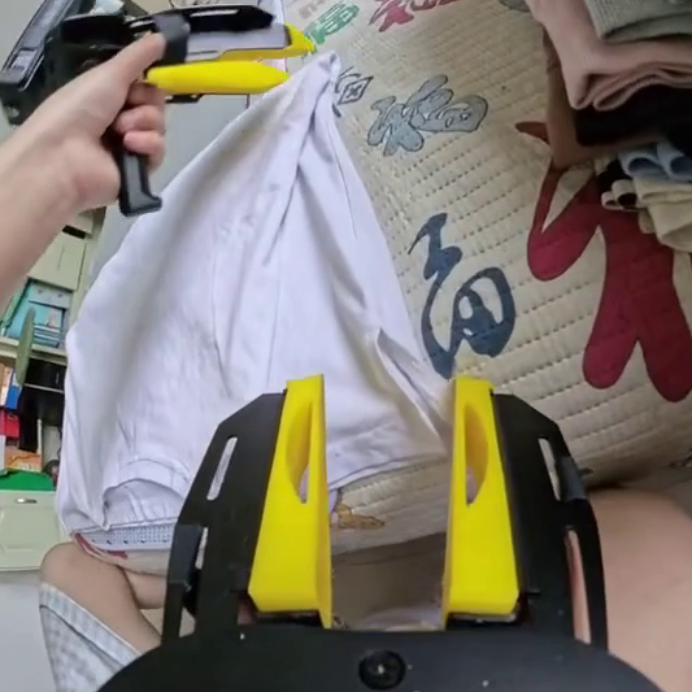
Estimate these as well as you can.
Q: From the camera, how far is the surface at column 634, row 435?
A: Maybe 174 mm.
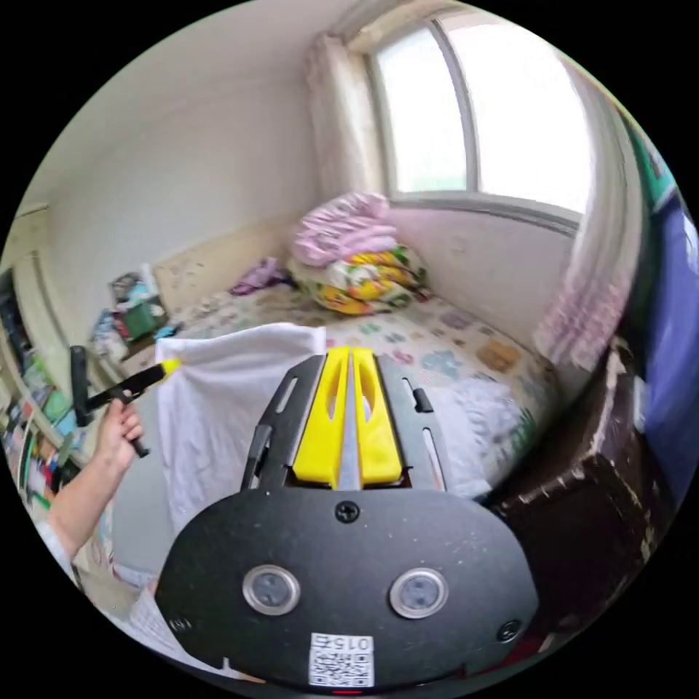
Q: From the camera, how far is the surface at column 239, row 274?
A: Maybe 2301 mm.
